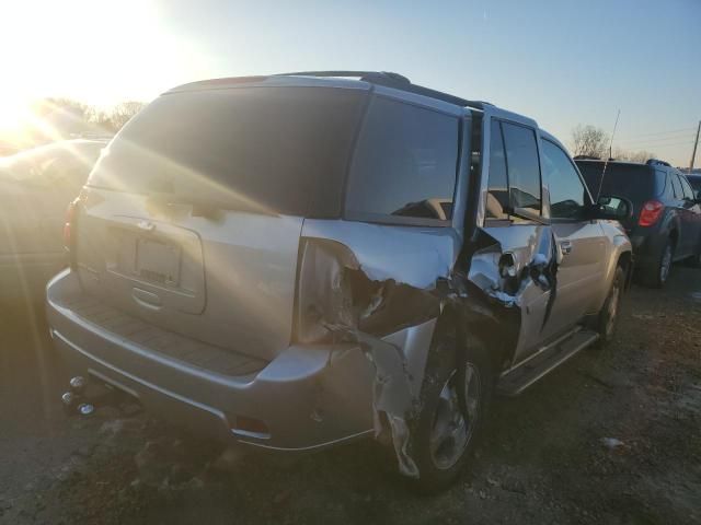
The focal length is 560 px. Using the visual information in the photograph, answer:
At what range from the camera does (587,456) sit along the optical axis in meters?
3.21

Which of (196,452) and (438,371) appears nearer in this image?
(438,371)

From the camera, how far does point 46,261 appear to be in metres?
4.07

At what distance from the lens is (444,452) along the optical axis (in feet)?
8.96

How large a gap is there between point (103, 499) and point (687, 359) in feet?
16.1

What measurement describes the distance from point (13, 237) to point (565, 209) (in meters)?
3.95

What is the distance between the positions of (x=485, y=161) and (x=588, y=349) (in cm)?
303

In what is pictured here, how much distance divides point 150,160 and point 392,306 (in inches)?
54.5

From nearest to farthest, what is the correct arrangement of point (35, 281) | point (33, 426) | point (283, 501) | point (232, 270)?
point (232, 270), point (283, 501), point (33, 426), point (35, 281)

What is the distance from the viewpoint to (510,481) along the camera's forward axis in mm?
2895

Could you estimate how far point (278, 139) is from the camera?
2.33 metres

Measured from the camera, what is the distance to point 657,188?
7.46 metres

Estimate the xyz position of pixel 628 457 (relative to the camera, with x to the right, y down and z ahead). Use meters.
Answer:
(1.61, 1.13, 3.23)

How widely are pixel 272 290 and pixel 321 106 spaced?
2.70 feet

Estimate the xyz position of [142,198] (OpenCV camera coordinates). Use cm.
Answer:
(-94, -29, 252)

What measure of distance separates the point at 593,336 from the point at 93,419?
145 inches

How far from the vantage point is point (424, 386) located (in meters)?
2.39

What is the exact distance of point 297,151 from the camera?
226cm

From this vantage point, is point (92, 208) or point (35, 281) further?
point (35, 281)

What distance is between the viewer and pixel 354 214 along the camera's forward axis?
7.16ft

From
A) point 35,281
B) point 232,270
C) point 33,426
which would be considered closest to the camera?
point 232,270

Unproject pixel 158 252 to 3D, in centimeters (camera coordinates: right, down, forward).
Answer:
(-84, -5, 242)
